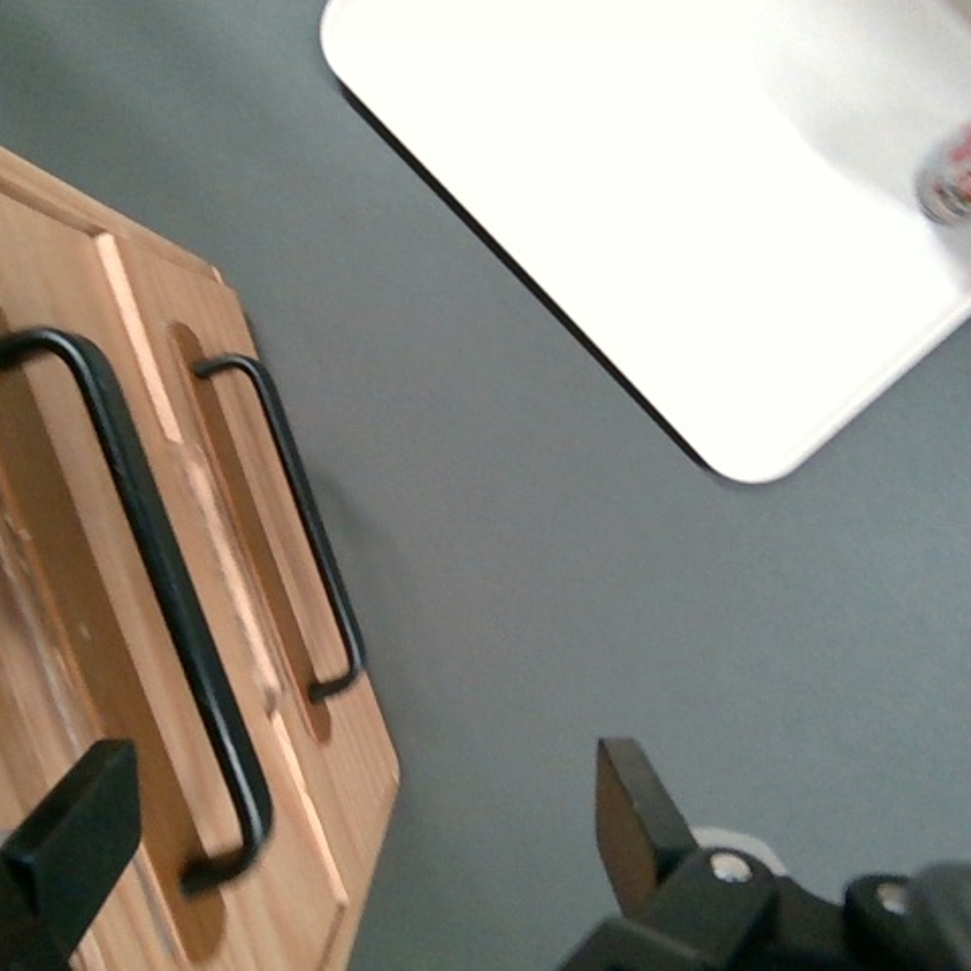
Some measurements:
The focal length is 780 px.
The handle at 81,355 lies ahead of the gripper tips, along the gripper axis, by 8.1 cm.
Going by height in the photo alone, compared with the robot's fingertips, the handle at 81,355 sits higher.
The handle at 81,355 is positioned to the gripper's left.
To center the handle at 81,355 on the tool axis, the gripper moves 8.5 cm left and 8.2 cm up.
